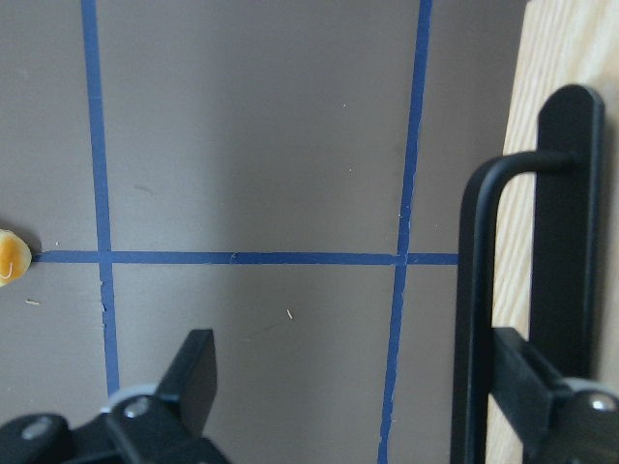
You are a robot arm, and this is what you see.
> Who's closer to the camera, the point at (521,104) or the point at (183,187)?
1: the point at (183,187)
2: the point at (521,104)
2
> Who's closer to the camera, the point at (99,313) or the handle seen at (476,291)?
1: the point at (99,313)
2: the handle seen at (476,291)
2
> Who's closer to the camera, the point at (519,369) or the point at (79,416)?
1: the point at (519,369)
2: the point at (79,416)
1
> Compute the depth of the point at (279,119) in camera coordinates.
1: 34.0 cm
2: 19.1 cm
1
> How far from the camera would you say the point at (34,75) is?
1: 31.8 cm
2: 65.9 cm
1
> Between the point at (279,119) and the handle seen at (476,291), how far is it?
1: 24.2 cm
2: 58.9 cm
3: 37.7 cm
1
